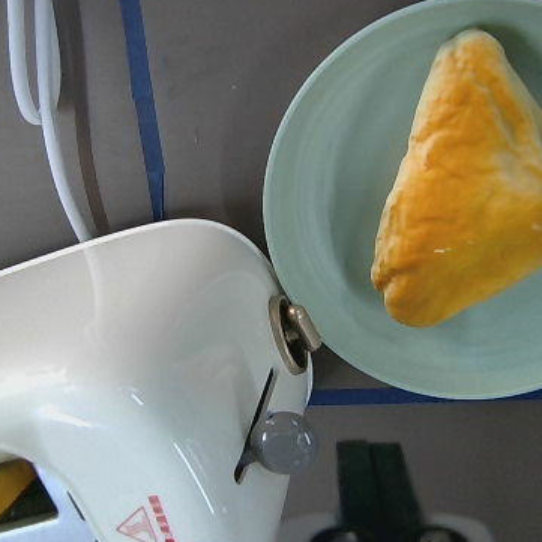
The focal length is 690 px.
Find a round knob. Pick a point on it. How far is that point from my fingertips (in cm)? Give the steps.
Where the fingertips would meet: at (369, 490), depth ≈ 16.0 cm
Round knob: at (281, 437), depth ≈ 24.5 cm
Ahead = object depth - fingertip depth = 24.5 - 16.0 = 8.5 cm
Right of the fingertips ≈ -2.5 cm
Down from the fingertips ≈ 1.4 cm
Total distance = √(ahead² + right² + down²) = √(8.5² + (-2.5)² + 1.4²) = 9.0 cm
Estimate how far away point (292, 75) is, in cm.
34.1
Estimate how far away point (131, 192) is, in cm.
36.8
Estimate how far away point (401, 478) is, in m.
0.140
